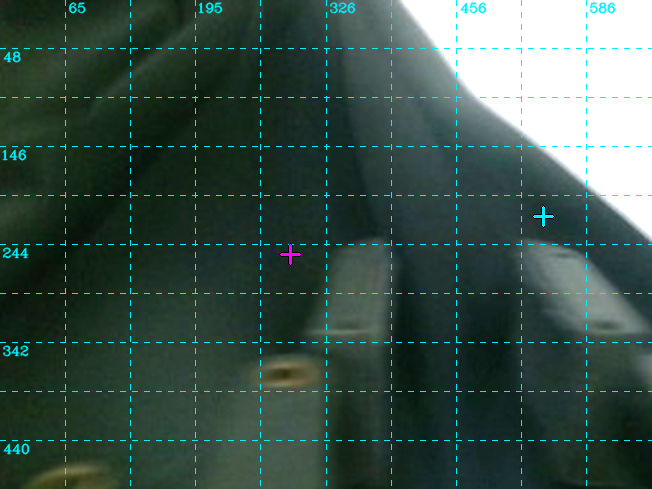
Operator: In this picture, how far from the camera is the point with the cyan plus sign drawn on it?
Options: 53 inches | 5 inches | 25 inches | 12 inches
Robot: 5 inches
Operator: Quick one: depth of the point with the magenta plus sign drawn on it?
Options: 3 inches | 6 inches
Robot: 6 inches
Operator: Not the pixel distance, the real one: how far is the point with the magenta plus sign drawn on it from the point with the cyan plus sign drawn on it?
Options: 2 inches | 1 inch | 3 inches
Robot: 3 inches
